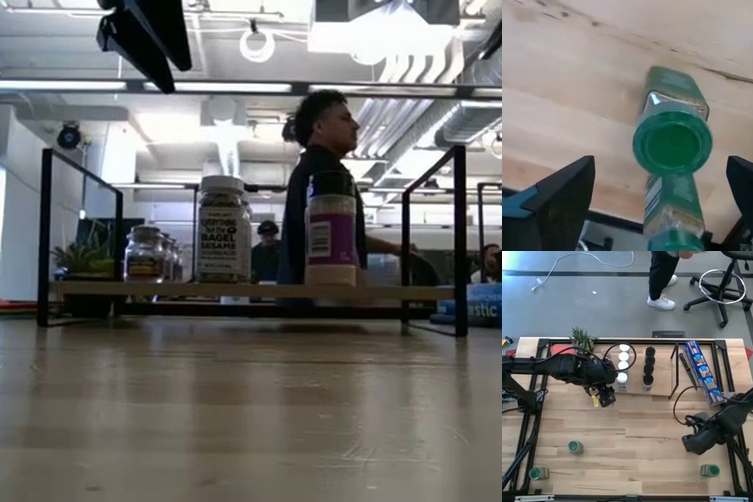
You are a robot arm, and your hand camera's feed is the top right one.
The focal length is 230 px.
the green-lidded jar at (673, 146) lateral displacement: Right by 0.3 in
